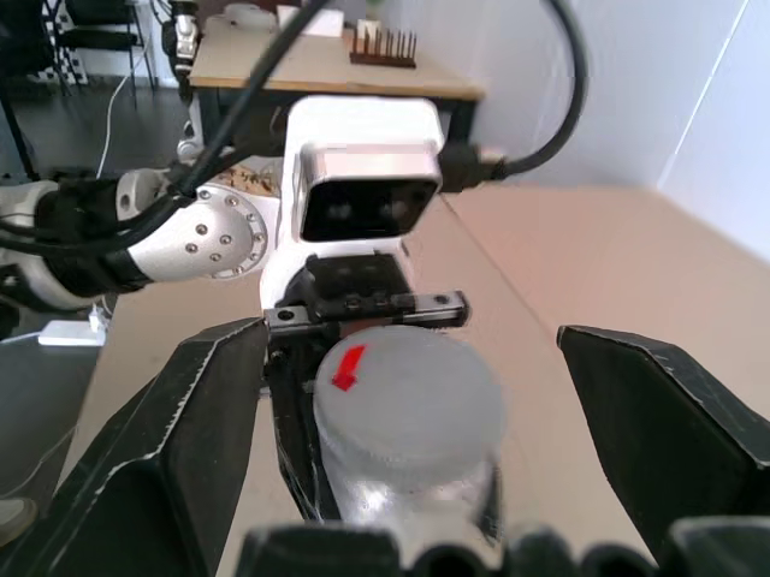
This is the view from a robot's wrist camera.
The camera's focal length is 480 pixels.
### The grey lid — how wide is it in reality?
4.5 centimeters

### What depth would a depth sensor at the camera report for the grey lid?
10.7 centimeters

